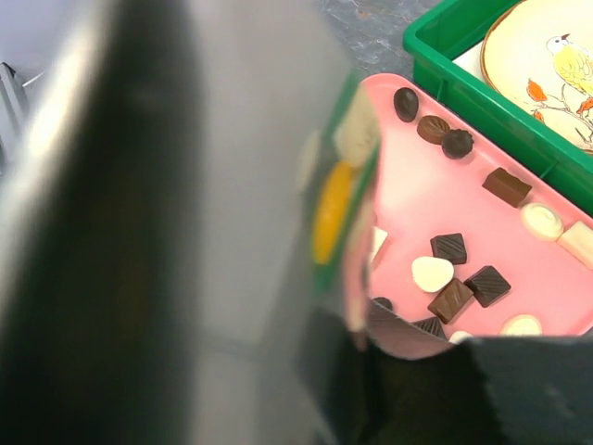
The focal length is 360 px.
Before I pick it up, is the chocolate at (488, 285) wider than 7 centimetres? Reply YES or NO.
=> NO
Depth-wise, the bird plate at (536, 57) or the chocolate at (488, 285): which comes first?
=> the chocolate
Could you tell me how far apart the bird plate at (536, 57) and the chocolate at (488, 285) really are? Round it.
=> 24 centimetres
